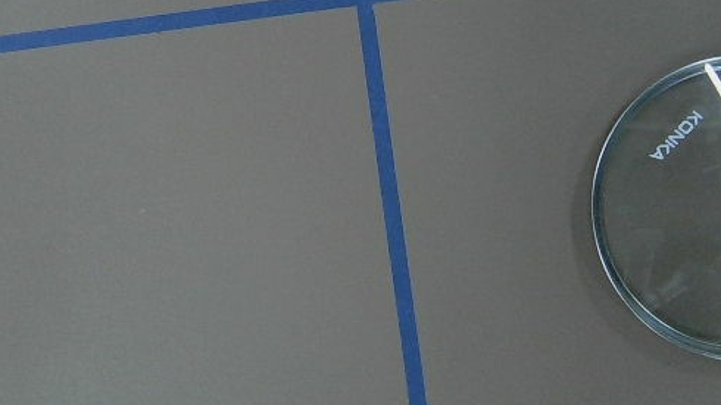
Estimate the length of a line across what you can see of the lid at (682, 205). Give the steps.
Physical size: about 16.2 cm
Edge pixels: (682, 67), (682, 346)
Apparent size = 346 - 67 = 279 px
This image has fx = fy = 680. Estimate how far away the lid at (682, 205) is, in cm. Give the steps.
Depth = focal length * physical size / apparent size = 680 * 16.2 / 279 = 39.5 cm
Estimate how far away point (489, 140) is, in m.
0.41
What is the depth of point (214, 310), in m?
0.41
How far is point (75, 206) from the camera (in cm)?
41.3
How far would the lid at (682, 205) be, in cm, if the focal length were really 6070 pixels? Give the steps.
Depth = focal length * physical size / apparent size = 6070 * 16.2 / 279 = 352.5 cm
